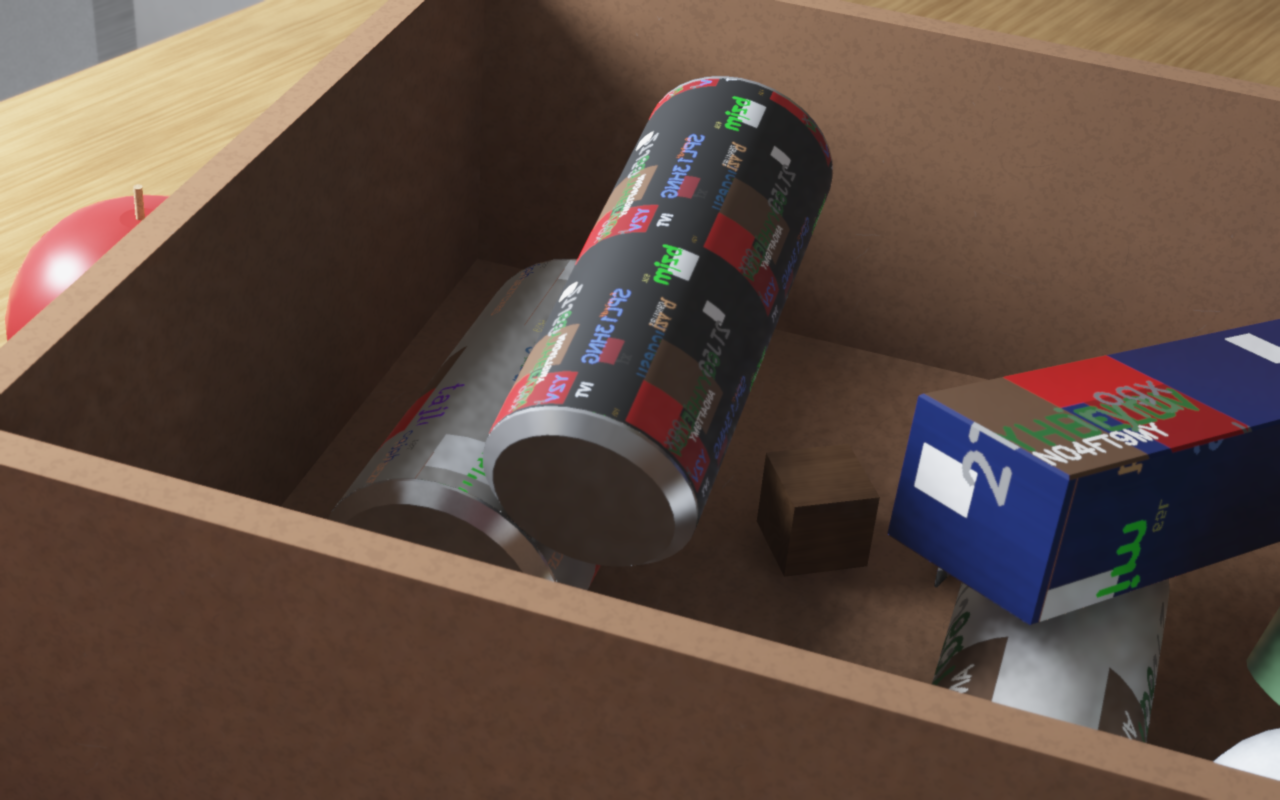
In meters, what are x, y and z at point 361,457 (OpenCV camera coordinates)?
(-0.084, 0.017, 0.585)

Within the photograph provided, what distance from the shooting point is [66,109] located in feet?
2.48

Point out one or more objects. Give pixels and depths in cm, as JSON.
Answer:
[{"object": "can", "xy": [662, 326], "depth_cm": 45.4}]

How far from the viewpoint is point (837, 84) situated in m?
0.60

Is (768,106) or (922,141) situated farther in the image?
(922,141)

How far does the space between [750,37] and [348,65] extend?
0.14 m

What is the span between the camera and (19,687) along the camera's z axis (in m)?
0.42

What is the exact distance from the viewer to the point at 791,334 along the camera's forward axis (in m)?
0.66

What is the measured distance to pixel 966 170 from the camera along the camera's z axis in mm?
606

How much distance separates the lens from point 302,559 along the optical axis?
0.37 meters

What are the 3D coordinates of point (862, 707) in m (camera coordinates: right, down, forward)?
(0.040, 0.055, 0.347)

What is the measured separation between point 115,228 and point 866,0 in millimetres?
455

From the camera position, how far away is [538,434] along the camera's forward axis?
0.44m

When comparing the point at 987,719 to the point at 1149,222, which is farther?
the point at 1149,222

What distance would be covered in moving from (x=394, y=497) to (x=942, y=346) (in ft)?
0.78

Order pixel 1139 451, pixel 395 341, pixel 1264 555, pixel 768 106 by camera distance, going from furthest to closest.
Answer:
pixel 395 341
pixel 1264 555
pixel 768 106
pixel 1139 451

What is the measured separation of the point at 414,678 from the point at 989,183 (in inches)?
11.78

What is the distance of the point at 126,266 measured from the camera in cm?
44.6
